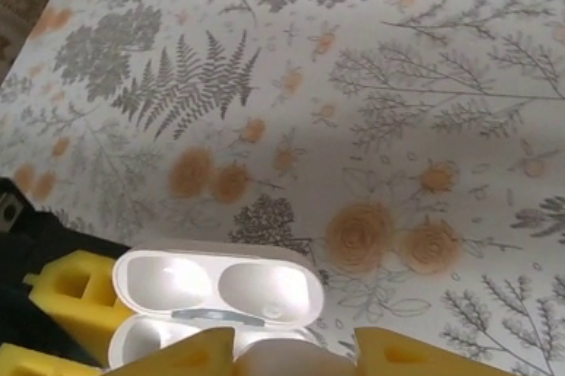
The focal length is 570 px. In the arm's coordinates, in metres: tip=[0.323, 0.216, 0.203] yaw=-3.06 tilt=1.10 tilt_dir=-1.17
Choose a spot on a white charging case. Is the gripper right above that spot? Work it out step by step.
White charging case: at (186, 289)
Going straight down, the gripper lands at: (296, 356)
Offset right in the picture ≈ -0.058 m
Offset up in the picture ≈ 0.032 m
Picture right, in the arm's axes = (cos(yaw), sin(yaw)) = (cos(-3.06), sin(-3.06)) = (-0.997, -0.082)
Picture up, in the arm's axes = (-sin(yaw), cos(yaw)) = (0.082, -0.997)
Move = offset right × picture right + offset up × picture up = -0.058 × (-0.997, -0.082) + 0.032 × (0.082, -0.997) = (0.060, -0.027) m
Target = tip + move = (0.323, 0.216) + (0.060, -0.027) = (0.383, 0.189) m
Length of the move = √(0.060² + (-0.027)²) = 0.066 m
Lined up (within 0.02 m)? 0.066 ≥ 0.02, so no
